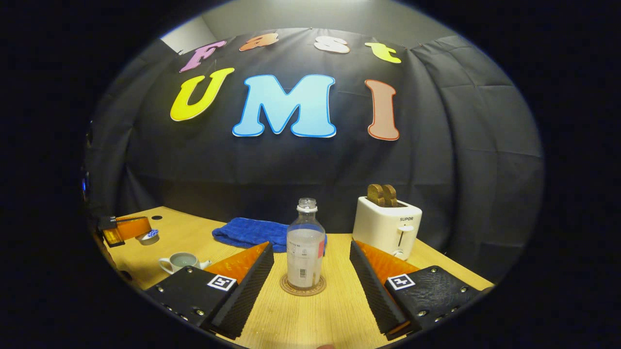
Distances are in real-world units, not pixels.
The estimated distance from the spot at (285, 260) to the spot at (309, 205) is 8.6 in.
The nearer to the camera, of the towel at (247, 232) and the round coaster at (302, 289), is the round coaster.
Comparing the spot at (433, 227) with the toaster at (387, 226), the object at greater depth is the spot at (433, 227).
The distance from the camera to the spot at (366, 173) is 19.9 in.
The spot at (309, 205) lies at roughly 8.7 in from the camera.
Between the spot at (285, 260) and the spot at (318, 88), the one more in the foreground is the spot at (285, 260).
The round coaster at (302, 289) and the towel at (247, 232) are 9.6 in apart.
